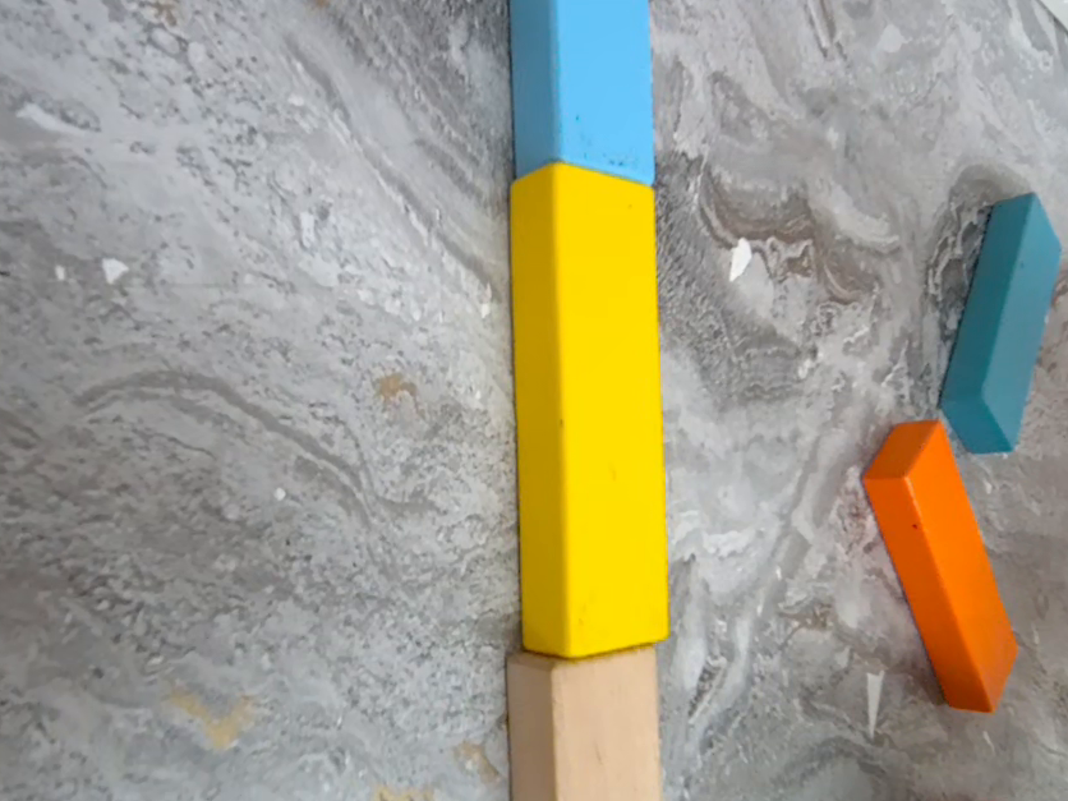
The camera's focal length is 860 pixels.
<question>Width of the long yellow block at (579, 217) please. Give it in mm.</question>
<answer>I'd estimate 31 mm.</answer>
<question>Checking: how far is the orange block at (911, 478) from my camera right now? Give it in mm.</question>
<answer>247 mm from the camera.</answer>
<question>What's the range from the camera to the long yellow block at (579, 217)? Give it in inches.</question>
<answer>Maybe 6.6 in.</answer>
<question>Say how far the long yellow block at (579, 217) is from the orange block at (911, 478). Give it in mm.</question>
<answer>About 140 mm apart.</answer>
